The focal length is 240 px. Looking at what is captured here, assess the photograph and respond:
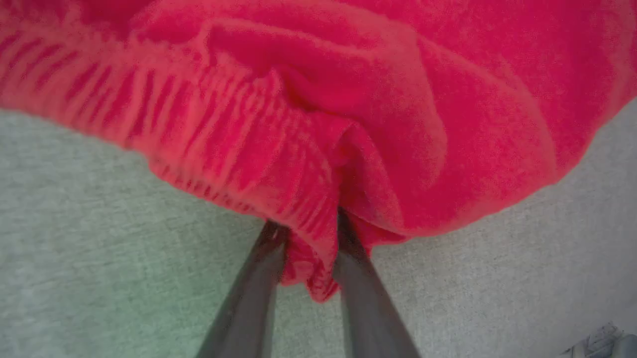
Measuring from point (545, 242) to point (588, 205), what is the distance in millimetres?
39

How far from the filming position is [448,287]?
0.369 ft

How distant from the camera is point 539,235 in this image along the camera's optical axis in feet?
0.407

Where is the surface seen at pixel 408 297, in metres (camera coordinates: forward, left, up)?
(0.107, -0.041, -0.056)

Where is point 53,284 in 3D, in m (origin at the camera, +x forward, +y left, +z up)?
(0.074, 0.084, -0.036)

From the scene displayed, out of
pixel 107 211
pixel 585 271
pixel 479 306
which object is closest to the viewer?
pixel 107 211

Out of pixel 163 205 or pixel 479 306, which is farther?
pixel 479 306

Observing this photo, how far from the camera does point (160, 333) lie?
8.3 cm

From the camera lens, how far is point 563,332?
0.151 meters

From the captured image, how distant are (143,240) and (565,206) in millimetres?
196

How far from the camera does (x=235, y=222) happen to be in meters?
0.084

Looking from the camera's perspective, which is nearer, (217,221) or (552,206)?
(217,221)

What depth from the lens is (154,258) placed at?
0.261ft

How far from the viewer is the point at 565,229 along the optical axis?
0.129 meters

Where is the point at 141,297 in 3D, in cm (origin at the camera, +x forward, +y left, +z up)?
(8.0, 5.9, -4.2)

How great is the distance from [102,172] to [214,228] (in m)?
0.038

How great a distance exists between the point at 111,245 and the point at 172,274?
0.069 ft

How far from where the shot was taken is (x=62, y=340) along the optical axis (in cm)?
7.6

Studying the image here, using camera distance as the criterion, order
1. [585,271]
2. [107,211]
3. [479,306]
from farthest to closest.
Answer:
[585,271] → [479,306] → [107,211]

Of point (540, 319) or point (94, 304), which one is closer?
point (94, 304)

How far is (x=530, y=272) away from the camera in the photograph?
0.126 m

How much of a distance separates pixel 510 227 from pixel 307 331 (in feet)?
0.352

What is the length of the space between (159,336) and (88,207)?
50 mm
